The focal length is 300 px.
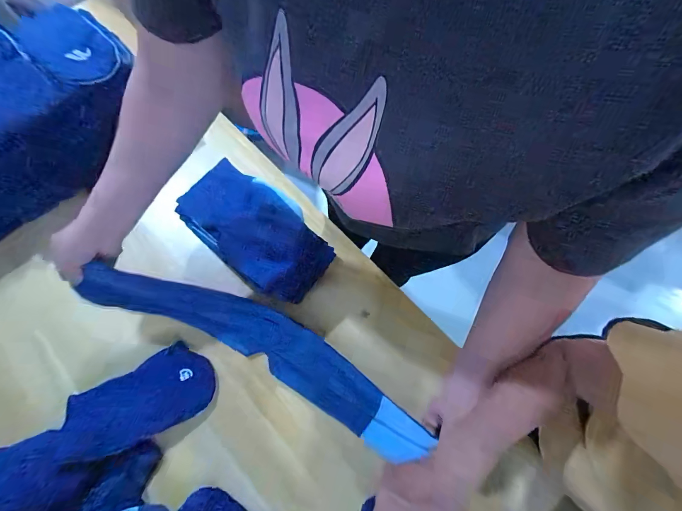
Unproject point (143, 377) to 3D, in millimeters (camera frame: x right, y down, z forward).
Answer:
(-354, 219, 549)

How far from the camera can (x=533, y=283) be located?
1.088ft

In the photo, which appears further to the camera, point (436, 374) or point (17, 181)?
point (17, 181)

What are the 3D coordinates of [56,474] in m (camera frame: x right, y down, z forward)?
(-0.445, 0.343, 0.476)

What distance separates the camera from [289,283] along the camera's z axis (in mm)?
598

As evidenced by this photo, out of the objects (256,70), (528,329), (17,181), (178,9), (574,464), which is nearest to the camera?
(256,70)

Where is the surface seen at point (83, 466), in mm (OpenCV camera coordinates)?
(-413, 339, 488)

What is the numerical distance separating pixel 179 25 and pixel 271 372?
51.9 cm

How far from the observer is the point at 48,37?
25.19 inches

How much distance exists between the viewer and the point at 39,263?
678 mm

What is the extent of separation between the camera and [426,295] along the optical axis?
64.3 centimetres

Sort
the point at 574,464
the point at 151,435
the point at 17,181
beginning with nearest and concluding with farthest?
the point at 574,464, the point at 151,435, the point at 17,181

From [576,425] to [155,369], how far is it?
26.52 inches

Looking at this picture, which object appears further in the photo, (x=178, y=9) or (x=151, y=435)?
(x=151, y=435)

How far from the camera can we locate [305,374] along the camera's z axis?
1.876 ft

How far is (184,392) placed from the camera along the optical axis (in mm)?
547

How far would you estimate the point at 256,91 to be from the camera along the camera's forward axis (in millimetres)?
229

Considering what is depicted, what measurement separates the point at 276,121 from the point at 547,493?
2.349 ft

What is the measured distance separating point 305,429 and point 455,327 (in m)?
0.338

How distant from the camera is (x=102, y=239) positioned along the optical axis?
0.429m

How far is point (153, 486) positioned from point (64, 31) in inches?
36.45

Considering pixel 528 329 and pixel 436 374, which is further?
pixel 436 374

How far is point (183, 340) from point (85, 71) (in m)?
0.606
